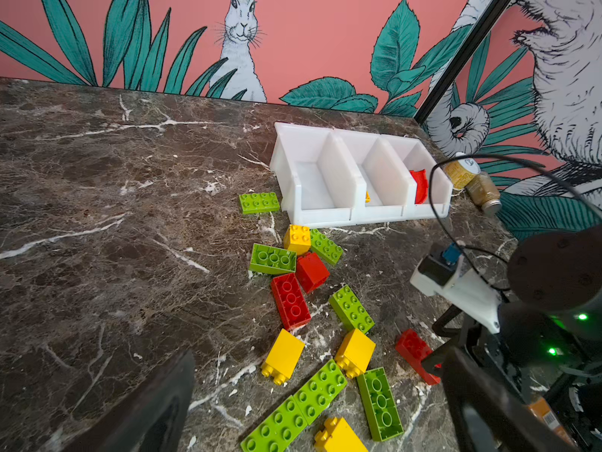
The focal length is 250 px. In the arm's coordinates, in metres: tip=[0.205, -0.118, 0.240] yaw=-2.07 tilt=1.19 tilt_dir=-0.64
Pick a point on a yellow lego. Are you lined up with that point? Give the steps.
Yellow lego: pixel (281, 361)
Going straight down, the gripper lands at: (235, 419)
Gap right in the image ≈ 0.037 m
Gap up in the image ≈ 0.047 m
Image right, in the arm's axes = (cos(yaw), sin(yaw)) = (cos(-2.07), sin(-2.07)) = (-0.479, -0.878)
Image up, in the arm's axes = (-sin(yaw), cos(yaw)) = (0.878, -0.479)
Move = gap right × image right + gap up × image up = 0.037 × (-0.479, -0.878) + 0.047 × (0.878, -0.479) = (0.024, -0.055) m
Target = tip + move = (0.205, -0.118) + (0.024, -0.055) = (0.229, -0.173) m
Length of the move = √(0.024² + (-0.055)²) = 0.060 m
Lined up (within 0.02 m)? 0.060 ≥ 0.02, so no
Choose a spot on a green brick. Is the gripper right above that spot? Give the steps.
Green brick: pixel (379, 402)
Going straight down, the gripper lands at: (235, 419)
Gap right in the image ≈ 0.164 m
Gap up in the image ≈ 0.017 m
Image right, in the arm's axes = (cos(yaw), sin(yaw)) = (cos(-2.07), sin(-2.07)) = (-0.479, -0.878)
Image up, in the arm's axes = (-sin(yaw), cos(yaw)) = (0.878, -0.479)
Move = gap right × image right + gap up × image up = 0.164 × (-0.479, -0.878) + 0.017 × (0.878, -0.479) = (-0.064, -0.152) m
Target = tip + move = (0.205, -0.118) + (-0.064, -0.152) = (0.141, -0.270) m
Length of the move = √((-0.064)² + (-0.152)²) = 0.165 m
Lined up (within 0.02 m)? 0.165 ≥ 0.02, so no
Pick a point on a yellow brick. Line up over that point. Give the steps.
Yellow brick: pixel (298, 232)
Going straight down, the gripper lands at: (235, 419)
Gap right in the image ≈ 0.048 m
Gap up in the image ≈ 0.207 m
Image right, in the arm's axes = (cos(yaw), sin(yaw)) = (cos(-2.07), sin(-2.07)) = (-0.479, -0.878)
Image up, in the arm's axes = (-sin(yaw), cos(yaw)) = (0.878, -0.479)
Move = gap right × image right + gap up × image up = 0.048 × (-0.479, -0.878) + 0.207 × (0.878, -0.479) = (0.159, -0.141) m
Target = tip + move = (0.205, -0.118) + (0.159, -0.141) = (0.364, -0.259) m
Length of the move = √(0.159² + (-0.141)²) = 0.213 m
Lined up before the move (within 0.02 m)? 0.213 ≥ 0.02, so no
